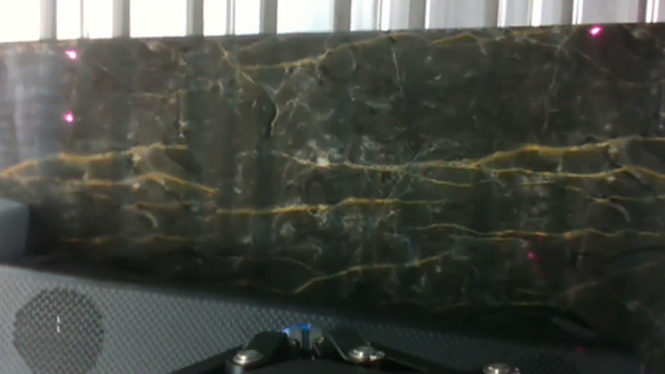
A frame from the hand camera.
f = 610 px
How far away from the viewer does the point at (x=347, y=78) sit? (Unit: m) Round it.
0.32 metres
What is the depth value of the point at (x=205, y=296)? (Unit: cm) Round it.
28 centimetres
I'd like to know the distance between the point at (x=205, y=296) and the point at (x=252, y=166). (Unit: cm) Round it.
8 centimetres
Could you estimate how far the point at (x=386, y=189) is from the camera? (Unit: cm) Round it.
33 centimetres
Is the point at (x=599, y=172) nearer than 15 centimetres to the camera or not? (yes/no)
no
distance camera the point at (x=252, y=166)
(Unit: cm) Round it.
33 centimetres
